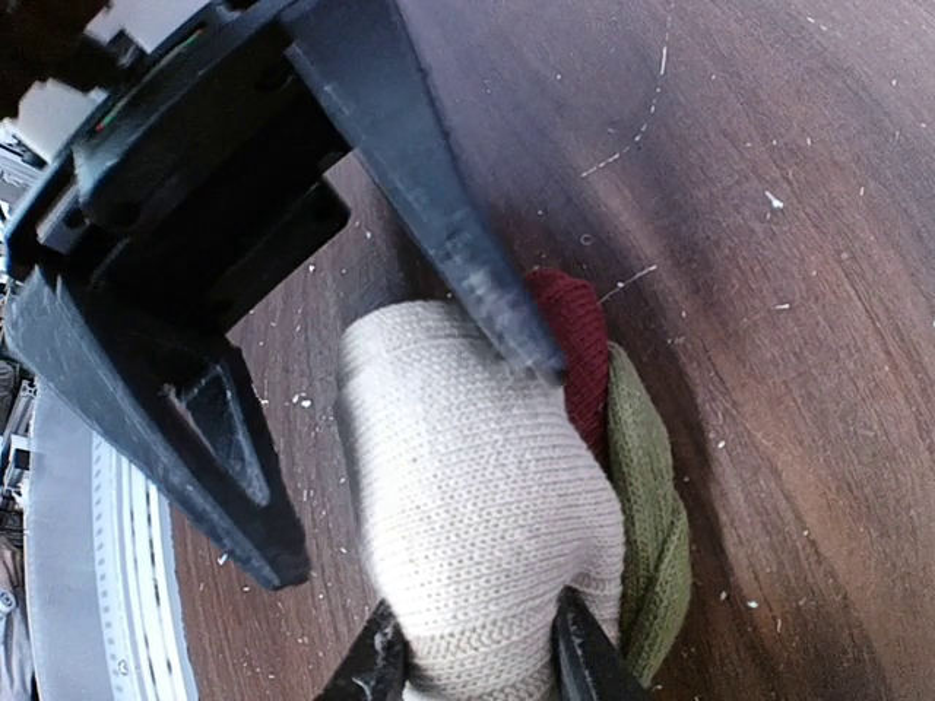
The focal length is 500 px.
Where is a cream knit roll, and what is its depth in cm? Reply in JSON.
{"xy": [488, 510], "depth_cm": 7.1}
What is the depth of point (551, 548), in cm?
7.2
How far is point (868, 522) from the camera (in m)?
0.074
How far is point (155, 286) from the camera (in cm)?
10.0
